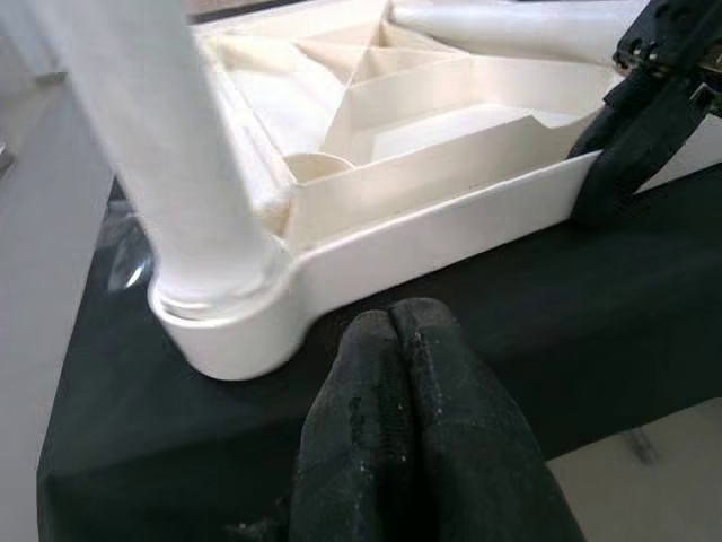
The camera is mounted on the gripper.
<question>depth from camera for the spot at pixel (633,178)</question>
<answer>Roughly 0.200 m.</answer>
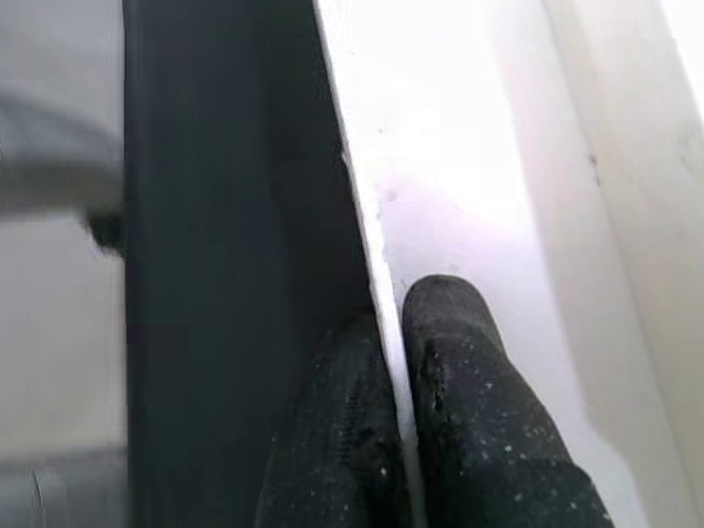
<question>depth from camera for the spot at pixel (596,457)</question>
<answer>Roughly 0.122 m.</answer>
